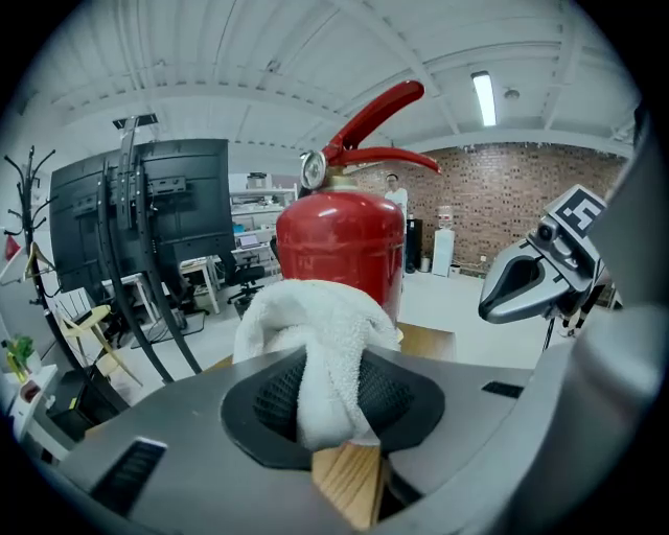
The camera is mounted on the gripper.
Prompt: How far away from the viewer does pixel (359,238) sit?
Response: 0.10 m

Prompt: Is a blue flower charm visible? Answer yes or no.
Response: no

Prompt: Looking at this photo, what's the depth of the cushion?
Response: I can't answer that: there isn't a cushion in the photo.

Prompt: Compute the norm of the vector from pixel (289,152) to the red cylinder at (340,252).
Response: 4.25 m

